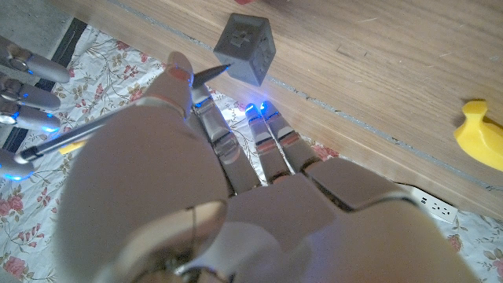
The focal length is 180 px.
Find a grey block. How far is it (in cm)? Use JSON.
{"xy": [245, 49], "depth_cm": 20.8}
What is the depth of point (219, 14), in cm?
23.9
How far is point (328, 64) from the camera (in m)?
0.223
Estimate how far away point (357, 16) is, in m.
0.154
